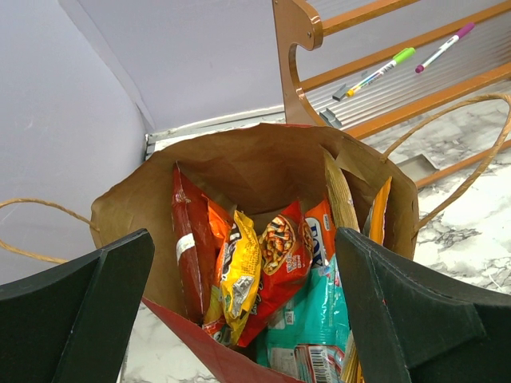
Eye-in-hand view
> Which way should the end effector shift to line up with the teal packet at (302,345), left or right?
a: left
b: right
b
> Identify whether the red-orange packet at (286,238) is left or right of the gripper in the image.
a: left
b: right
b
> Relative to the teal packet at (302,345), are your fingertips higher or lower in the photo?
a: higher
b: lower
a
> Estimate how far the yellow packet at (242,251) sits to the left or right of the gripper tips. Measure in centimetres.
0.8 centimeters left
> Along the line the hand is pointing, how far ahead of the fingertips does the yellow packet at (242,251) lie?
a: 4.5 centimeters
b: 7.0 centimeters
b
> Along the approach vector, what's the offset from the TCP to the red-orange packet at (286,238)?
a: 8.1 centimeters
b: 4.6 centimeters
a
